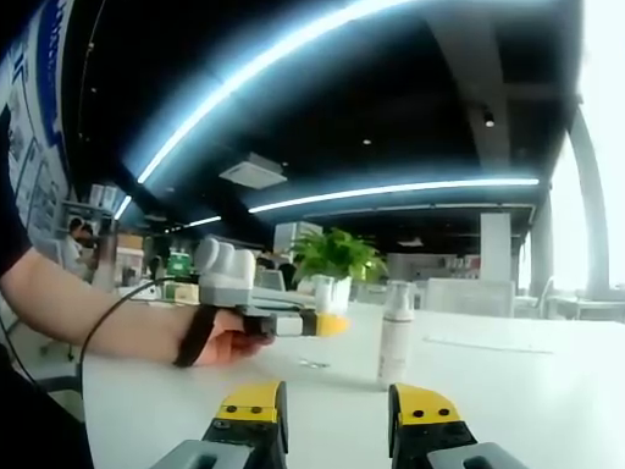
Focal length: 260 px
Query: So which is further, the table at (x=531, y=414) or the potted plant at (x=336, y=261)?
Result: Looks like the potted plant.
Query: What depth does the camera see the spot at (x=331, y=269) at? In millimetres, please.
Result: About 947 millimetres.
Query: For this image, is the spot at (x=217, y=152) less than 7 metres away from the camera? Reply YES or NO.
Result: YES
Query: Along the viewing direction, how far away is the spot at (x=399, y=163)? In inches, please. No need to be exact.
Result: 137 inches or so.
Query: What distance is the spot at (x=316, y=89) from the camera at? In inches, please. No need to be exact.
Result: About 97 inches from the camera.
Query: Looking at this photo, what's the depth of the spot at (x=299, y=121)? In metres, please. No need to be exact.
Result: 2.99 metres, roughly.
